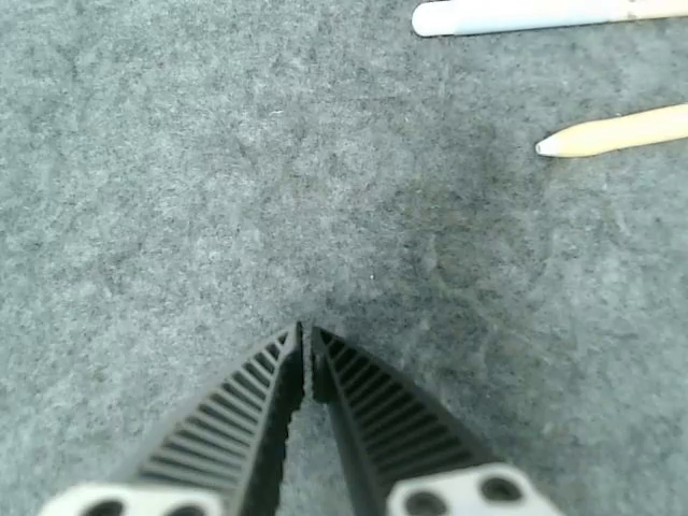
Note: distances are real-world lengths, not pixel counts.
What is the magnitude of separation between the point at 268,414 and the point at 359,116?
0.09 meters

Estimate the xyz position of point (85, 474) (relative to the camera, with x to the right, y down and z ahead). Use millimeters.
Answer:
(-67, 59, 132)

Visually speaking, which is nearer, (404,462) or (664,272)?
(404,462)

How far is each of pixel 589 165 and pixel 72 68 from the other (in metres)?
0.15

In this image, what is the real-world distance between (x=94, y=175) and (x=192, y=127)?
0.102 feet

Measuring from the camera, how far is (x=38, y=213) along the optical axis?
139 mm

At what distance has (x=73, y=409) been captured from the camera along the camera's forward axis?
0.14 m

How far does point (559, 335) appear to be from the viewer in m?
0.14

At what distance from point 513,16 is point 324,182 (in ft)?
0.24

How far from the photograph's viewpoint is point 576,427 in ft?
0.44

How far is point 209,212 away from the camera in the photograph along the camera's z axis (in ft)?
0.46

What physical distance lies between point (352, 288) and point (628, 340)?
0.258 ft

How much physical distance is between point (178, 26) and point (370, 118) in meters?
0.06

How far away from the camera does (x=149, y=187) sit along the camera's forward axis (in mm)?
140

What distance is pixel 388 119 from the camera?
0.468 feet

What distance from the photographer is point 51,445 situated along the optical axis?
0.438ft

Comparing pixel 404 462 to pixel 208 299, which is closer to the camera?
pixel 404 462

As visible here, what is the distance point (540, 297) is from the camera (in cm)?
13.8

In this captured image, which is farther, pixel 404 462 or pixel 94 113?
pixel 94 113

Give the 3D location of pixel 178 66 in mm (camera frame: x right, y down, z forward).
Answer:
(-45, -55, 144)

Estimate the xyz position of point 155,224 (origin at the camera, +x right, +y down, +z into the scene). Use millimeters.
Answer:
(-51, -8, 139)
